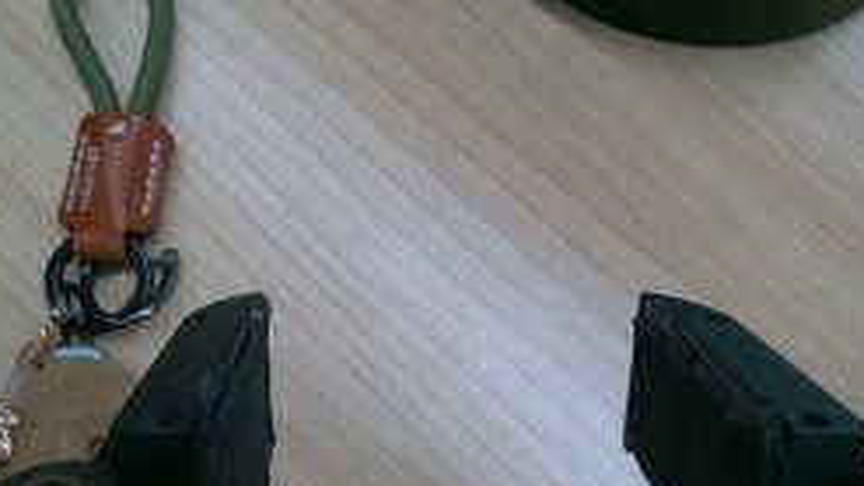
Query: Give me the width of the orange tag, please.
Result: 2.4 centimetres
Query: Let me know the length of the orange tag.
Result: around 4.1 centimetres
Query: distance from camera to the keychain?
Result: It's 18.6 centimetres away.
